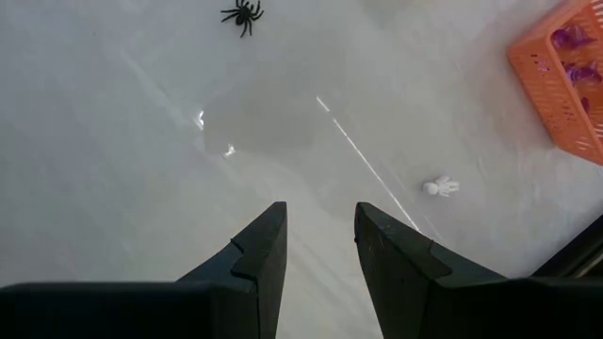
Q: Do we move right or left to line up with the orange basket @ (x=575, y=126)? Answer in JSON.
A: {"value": "right"}
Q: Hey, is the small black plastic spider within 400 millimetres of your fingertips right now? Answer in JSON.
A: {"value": true}
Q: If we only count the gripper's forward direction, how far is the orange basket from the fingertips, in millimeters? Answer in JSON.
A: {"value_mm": 179}
